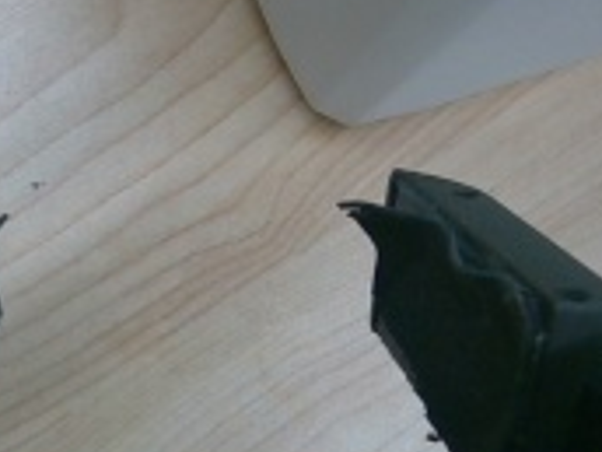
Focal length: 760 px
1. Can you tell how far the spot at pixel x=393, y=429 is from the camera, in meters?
0.201 meters
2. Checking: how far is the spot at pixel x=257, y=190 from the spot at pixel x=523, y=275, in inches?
4.9 inches
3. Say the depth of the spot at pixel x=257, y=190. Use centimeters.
20.6 centimeters
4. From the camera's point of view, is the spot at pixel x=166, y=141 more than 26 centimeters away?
No
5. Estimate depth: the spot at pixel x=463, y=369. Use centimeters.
9.6 centimeters
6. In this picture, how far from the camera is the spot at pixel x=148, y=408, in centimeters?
18.2 centimeters
